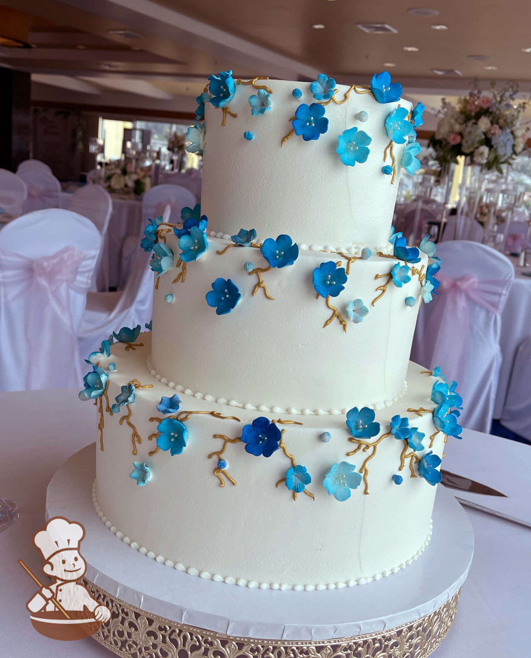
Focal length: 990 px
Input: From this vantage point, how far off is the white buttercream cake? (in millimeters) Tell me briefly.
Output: 885 millimeters or so.
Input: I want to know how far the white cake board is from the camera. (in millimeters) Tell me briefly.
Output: Roughly 824 millimeters.
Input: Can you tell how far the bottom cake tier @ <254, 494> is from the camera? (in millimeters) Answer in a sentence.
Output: It's 857 millimeters away.
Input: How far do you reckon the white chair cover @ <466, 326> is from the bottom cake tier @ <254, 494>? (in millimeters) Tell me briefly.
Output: 1632 millimeters or so.
